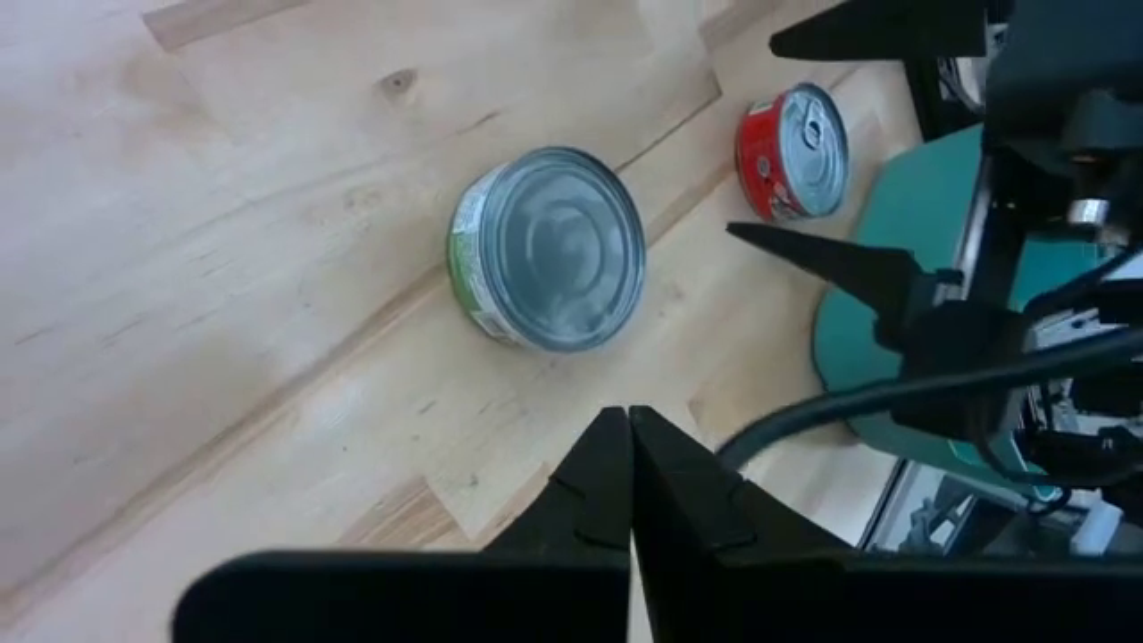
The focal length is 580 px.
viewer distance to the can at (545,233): 23.0 centimeters
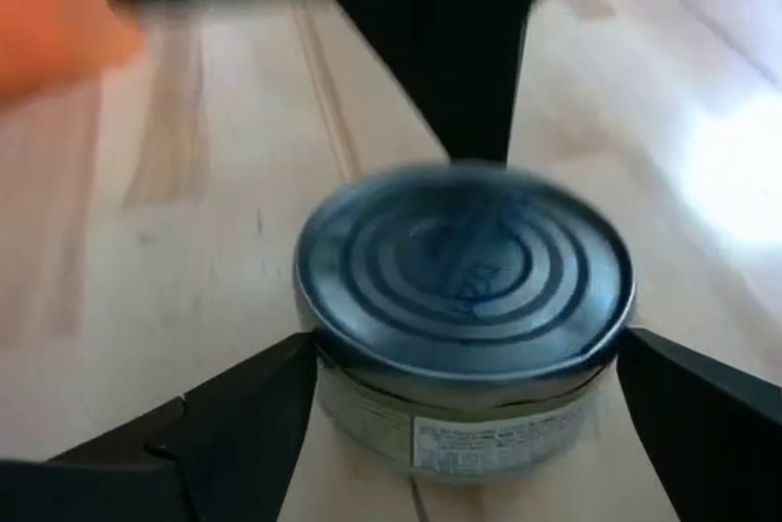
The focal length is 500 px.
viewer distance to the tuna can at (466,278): 11.0 centimeters
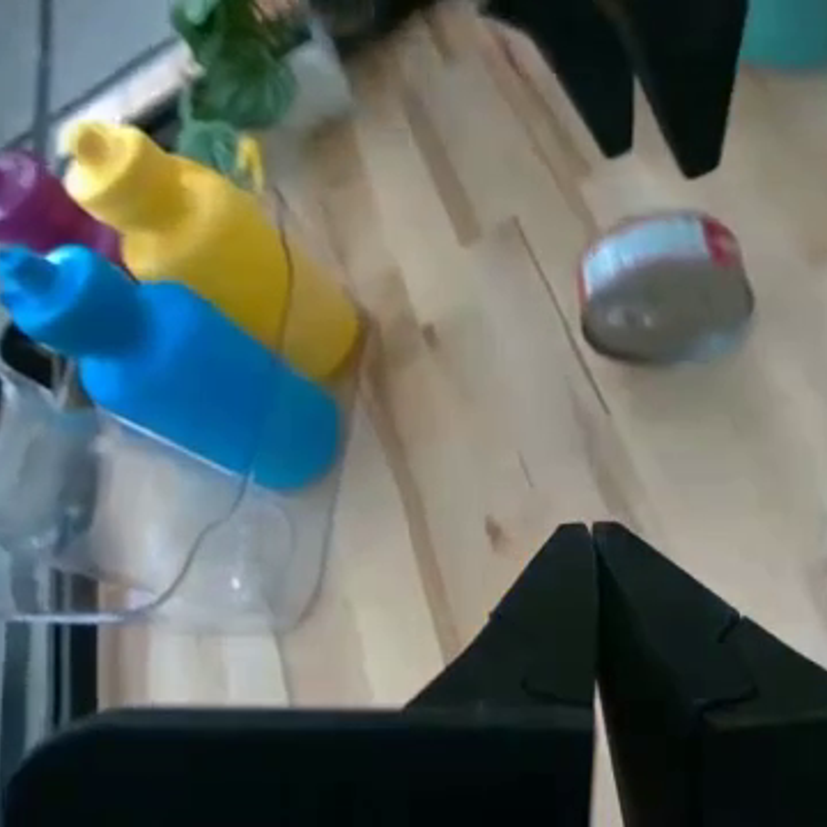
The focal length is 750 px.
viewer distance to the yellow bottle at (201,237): 38.2 centimeters
